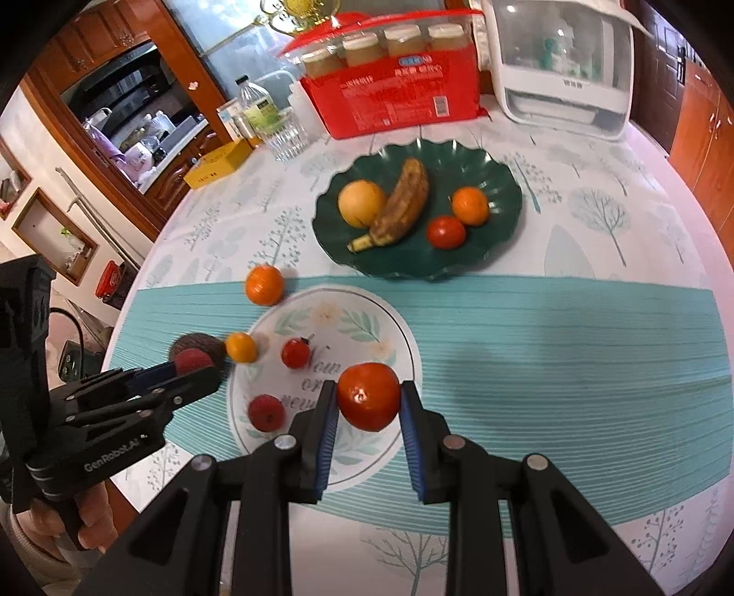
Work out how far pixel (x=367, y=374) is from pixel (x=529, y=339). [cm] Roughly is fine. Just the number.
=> 17
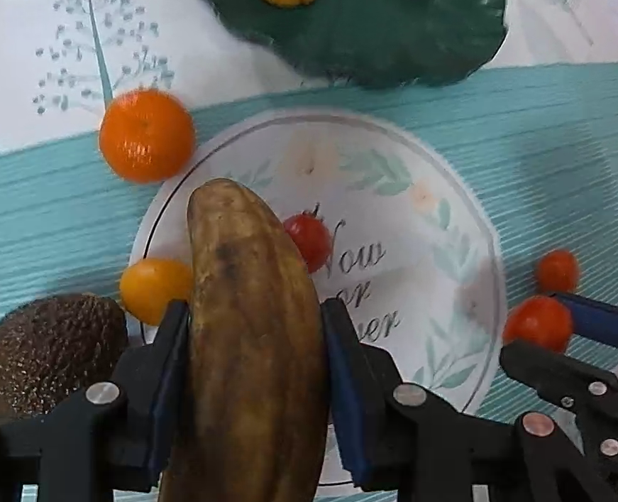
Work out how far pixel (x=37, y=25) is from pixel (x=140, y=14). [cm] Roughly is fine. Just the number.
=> 7
